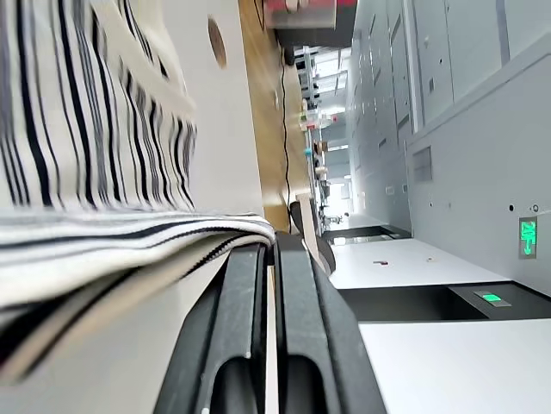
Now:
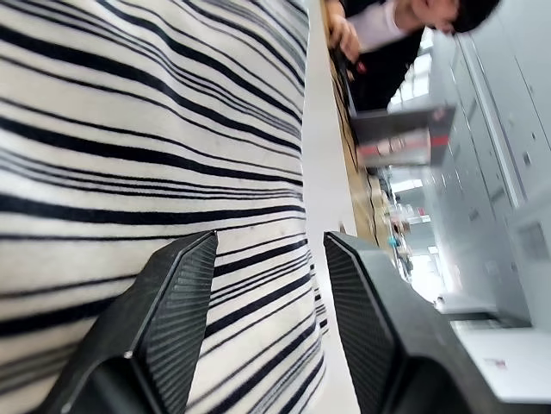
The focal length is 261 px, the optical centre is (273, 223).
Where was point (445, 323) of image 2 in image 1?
on the gripper
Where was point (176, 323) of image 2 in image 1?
out of view
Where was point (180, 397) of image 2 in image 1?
on the gripper
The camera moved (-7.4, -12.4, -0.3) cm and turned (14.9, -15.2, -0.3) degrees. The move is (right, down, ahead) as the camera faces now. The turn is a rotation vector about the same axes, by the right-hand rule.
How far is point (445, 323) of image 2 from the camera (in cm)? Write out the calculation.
Same point in image 1: it moves with the camera, so can't triangulate
Depth by eye: about 5.6 cm
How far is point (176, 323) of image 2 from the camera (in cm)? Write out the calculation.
Same point in image 1: out of view, so can't triangulate
Depth by eye: about 6.7 cm
